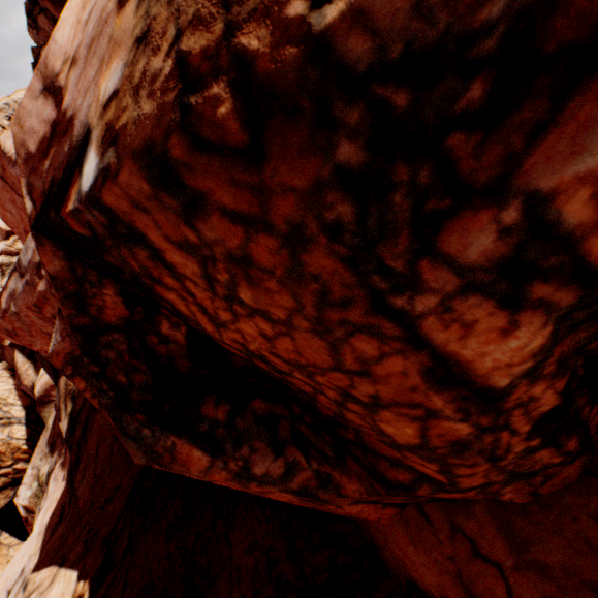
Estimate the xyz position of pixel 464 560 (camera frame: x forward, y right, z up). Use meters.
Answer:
(4.67, 2.34, -3.70)

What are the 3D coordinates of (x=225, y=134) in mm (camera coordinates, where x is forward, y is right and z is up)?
(2059, -456, 1022)

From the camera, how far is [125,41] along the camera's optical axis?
292cm

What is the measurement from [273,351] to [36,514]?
2330 cm

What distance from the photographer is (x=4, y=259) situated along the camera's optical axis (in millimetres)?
37745

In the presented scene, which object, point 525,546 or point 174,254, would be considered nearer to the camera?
point 174,254

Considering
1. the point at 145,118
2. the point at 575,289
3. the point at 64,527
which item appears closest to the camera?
the point at 575,289

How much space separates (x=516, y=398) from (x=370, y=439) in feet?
6.68

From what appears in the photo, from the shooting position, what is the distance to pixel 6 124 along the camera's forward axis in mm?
47257

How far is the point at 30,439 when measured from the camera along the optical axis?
2682 cm

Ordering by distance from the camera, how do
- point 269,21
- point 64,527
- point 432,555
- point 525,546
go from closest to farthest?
point 269,21
point 525,546
point 432,555
point 64,527

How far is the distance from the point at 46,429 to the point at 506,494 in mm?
24981

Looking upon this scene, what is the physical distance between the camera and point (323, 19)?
5.90ft

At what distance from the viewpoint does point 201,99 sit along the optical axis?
6.84 ft

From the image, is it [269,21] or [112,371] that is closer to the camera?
[269,21]

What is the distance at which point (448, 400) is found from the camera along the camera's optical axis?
302 centimetres

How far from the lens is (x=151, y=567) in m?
8.05

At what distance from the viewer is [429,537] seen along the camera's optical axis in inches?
201

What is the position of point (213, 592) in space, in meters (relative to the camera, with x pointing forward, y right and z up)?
(7.39, -1.92, -6.58)

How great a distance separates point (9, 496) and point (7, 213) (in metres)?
22.2

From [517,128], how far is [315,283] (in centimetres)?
155

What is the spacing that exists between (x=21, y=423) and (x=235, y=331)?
3393 centimetres

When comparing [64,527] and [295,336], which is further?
[64,527]
